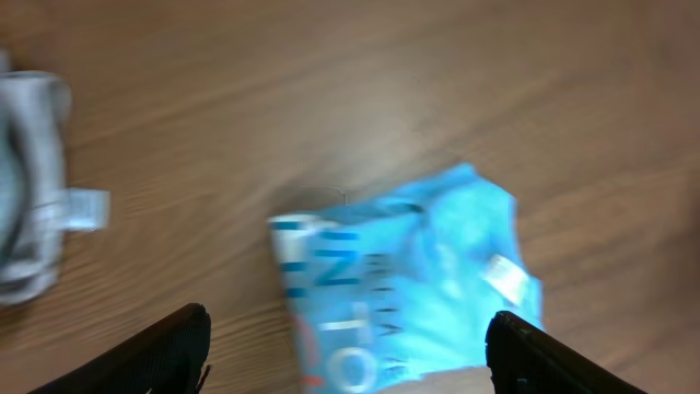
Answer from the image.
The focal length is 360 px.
Left of the end effector or right of it, where's the small white tag @ (89, 201)? Left.
how far sideways is the blue fabric @ (395, 302) from the tool tip
Answer in centimetres. 3.6 cm right.
Along the approach direction, how far must the gripper still advance to reach the blue fabric @ (395, 302), in centimetres? About 15.0 cm.
how far away is the small white tag @ (89, 201) from the camera in this shot
Answer in centimetres. About 33.9 cm.
